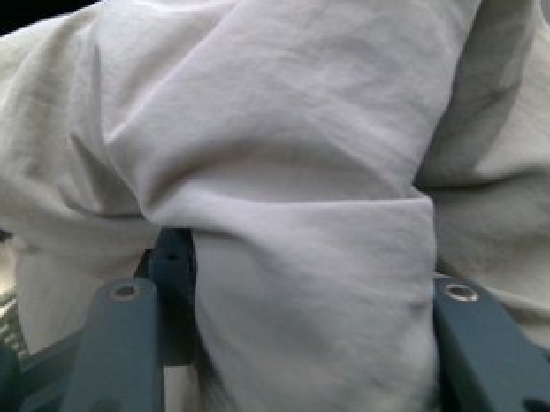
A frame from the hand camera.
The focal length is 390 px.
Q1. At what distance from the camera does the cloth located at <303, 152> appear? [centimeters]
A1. 6.7 centimeters

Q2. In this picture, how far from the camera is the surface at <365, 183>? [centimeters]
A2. 6.8 centimeters

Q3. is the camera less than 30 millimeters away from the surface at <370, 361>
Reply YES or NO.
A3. NO

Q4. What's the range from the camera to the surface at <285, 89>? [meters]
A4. 0.067 meters

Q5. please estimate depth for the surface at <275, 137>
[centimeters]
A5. 6.7 centimeters

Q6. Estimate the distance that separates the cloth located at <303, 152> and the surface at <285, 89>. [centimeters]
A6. 1.2 centimeters

